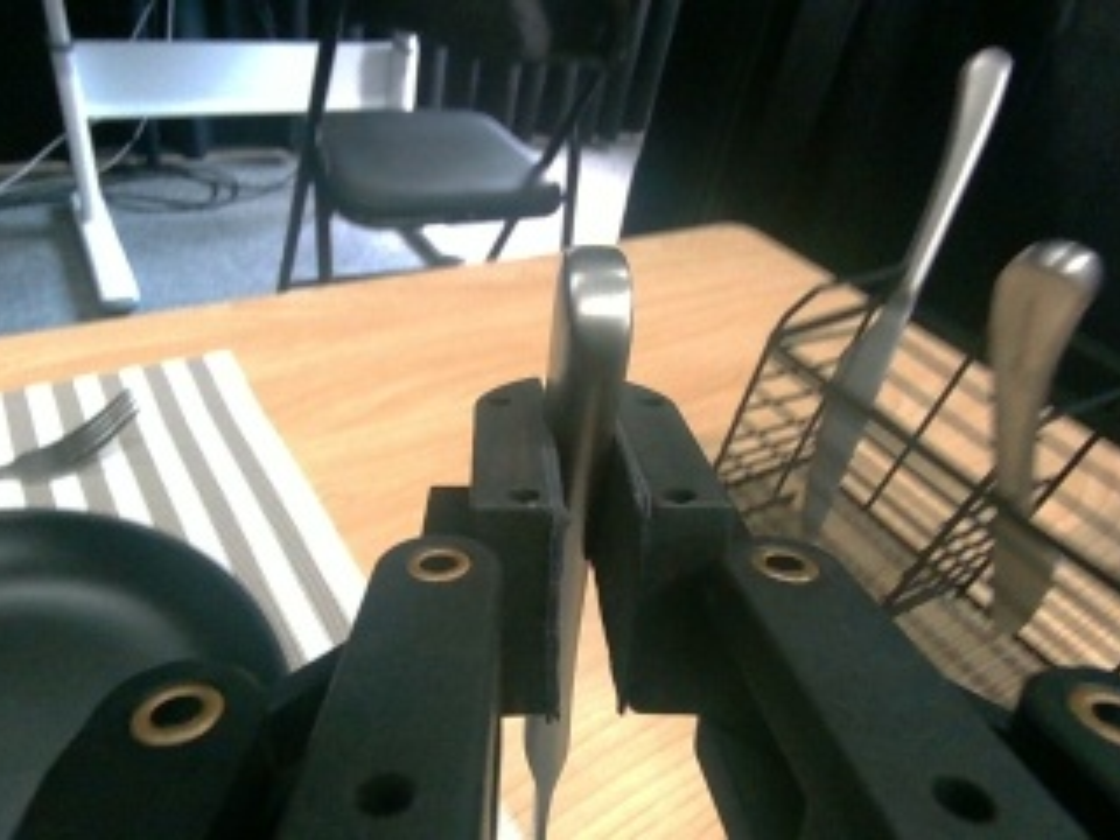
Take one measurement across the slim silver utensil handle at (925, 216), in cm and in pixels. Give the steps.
True size ≈ 21.1 cm
Opposite edges: (802, 509), (996, 51)
Size in pixels = √((996 − 802)² + (509 − 51)²) = 497 px
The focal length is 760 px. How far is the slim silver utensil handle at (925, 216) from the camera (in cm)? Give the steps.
Distance = focal length × true size / size in pixels = 760 × 21.1 / 497 = 32.3 cm
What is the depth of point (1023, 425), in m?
0.206
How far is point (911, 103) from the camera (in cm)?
133.9
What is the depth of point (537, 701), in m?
0.083
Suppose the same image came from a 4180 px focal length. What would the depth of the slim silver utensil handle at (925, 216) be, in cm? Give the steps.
Distance = focal length × true size / size in pixels = 4180 × 21.1 / 497 = 177.5 cm
